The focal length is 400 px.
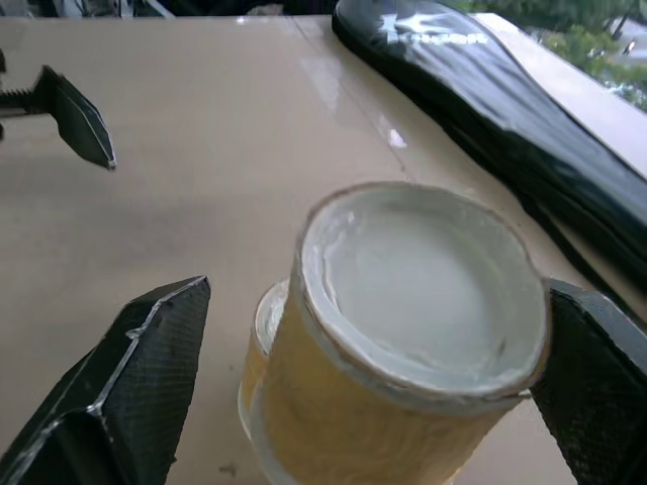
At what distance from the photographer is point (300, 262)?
74 millimetres

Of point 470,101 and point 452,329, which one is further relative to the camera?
point 470,101

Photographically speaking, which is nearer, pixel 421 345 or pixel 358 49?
pixel 421 345

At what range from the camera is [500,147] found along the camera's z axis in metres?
0.365

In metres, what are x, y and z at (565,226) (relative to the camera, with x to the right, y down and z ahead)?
(0.208, -0.014, 0.332)

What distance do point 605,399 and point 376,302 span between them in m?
0.040

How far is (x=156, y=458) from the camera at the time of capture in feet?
0.223

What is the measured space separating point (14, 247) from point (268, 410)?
0.854 feet

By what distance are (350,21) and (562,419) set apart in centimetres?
54.8

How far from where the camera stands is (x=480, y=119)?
1.242ft

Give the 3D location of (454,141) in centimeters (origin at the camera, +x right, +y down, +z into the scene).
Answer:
(14.0, -10.4, 40.9)

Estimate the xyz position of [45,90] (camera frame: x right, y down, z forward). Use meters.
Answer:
(-0.156, -0.087, 0.224)

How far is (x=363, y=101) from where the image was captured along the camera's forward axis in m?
0.444

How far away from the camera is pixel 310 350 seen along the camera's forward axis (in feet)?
0.226

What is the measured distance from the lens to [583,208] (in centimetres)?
31.6

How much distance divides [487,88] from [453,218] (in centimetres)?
41.0

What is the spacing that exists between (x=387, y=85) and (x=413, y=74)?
0.140ft

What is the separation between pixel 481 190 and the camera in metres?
0.363

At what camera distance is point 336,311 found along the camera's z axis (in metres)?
0.069

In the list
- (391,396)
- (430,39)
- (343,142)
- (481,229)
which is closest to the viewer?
(391,396)

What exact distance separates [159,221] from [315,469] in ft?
0.805

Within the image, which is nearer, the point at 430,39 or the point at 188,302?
the point at 188,302

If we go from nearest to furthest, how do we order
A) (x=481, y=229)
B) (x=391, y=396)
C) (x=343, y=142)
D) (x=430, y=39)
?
(x=391, y=396)
(x=481, y=229)
(x=343, y=142)
(x=430, y=39)
